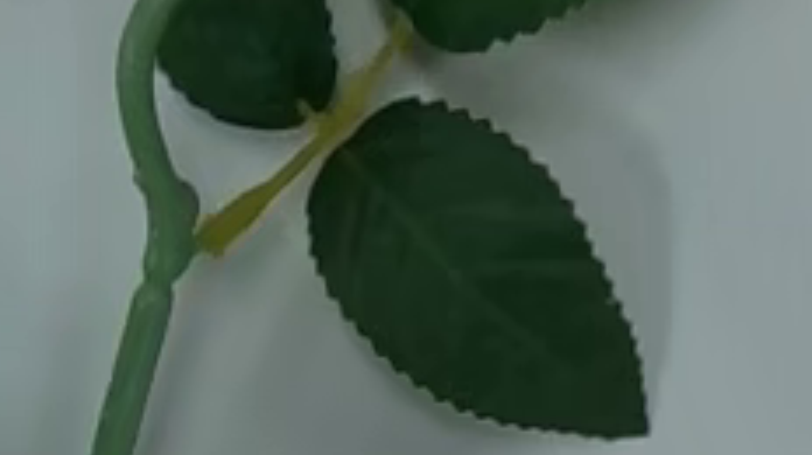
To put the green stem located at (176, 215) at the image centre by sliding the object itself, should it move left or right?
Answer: Right
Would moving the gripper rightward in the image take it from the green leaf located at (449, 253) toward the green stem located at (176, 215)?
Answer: No
